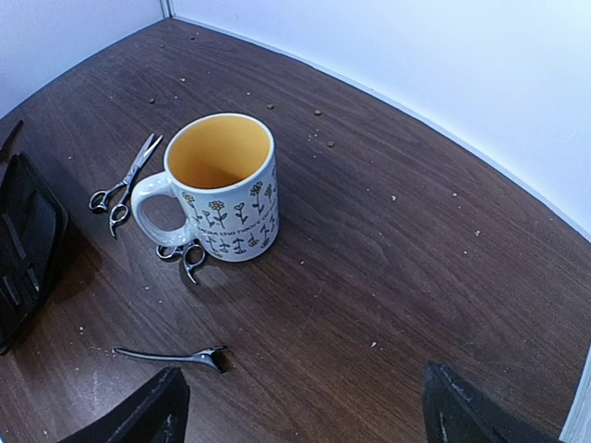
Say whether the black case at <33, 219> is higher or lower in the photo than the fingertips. higher
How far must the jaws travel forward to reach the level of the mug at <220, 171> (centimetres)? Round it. 21 centimetres
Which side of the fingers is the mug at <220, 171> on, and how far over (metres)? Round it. left: 0.08 metres
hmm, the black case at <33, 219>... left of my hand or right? left
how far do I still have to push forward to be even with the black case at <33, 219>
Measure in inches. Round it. 8 inches
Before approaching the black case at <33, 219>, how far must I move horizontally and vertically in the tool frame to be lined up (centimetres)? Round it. left: 34 centimetres; down: 3 centimetres
